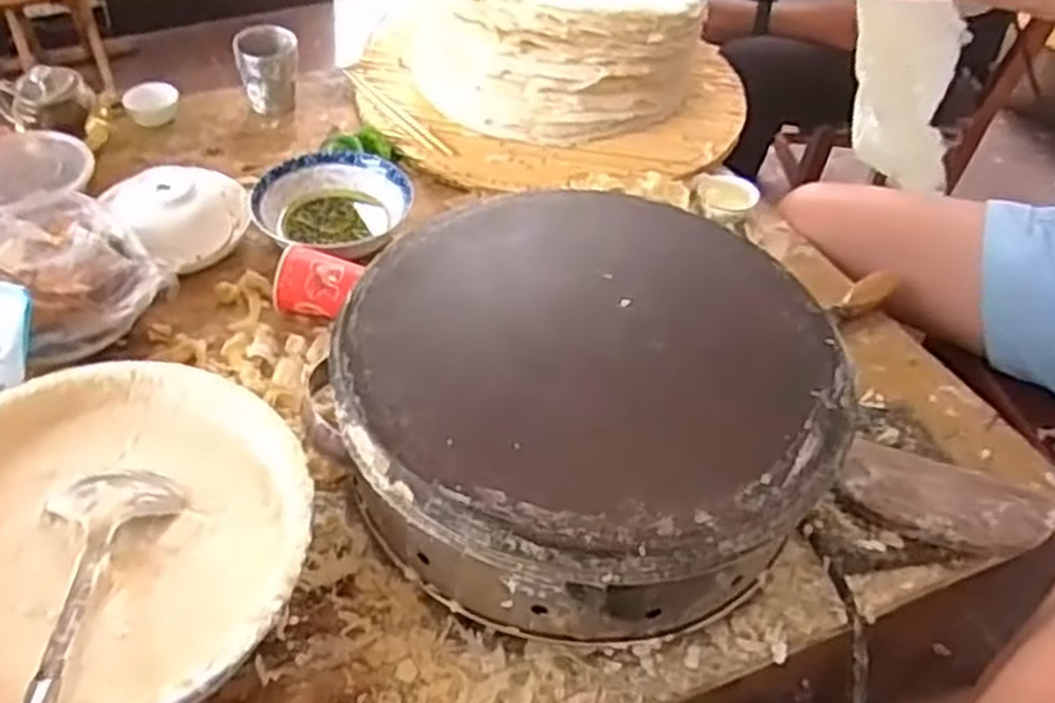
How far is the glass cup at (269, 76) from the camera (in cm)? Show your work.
Edges: (265, 23), (265, 117)
Physical size ≈ 12.4 cm
Apparent size = 117 - 23 = 94 px
Focal length ≈ 880 px
Distance from the camera = focal length * physical size / apparent size = 880 * 12.4 / 94 = 116.1 cm
